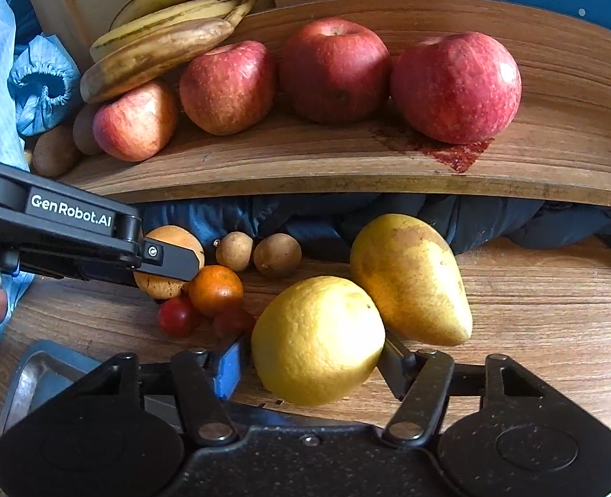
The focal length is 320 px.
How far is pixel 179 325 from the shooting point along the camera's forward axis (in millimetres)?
180

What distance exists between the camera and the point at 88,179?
22.8 centimetres

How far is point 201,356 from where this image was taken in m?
0.09

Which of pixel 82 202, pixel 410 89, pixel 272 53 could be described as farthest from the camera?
pixel 272 53

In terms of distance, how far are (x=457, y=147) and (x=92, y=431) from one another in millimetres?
182

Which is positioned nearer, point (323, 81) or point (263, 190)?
point (323, 81)

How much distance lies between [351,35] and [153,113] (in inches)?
5.22

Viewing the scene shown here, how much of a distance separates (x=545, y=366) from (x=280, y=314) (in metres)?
0.14

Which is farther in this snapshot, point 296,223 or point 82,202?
point 296,223

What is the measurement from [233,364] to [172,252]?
8.5 centimetres

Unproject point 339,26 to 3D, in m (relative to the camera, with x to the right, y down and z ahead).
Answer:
(0.018, -0.127, 0.154)

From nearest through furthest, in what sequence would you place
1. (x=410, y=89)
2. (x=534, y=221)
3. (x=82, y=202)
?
(x=82, y=202) < (x=410, y=89) < (x=534, y=221)

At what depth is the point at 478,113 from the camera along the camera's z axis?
123 millimetres

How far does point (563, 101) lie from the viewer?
0.526 feet

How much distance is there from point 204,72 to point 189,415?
0.17 meters

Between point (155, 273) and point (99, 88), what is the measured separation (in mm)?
128

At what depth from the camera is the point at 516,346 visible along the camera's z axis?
14.1 centimetres

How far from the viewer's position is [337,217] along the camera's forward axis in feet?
0.63

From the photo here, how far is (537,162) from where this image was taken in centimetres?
13.3

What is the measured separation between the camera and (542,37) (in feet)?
0.46

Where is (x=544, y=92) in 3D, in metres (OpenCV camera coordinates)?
(0.169, -0.113, 0.165)

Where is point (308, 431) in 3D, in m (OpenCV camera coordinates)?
(0.001, 0.035, 0.056)
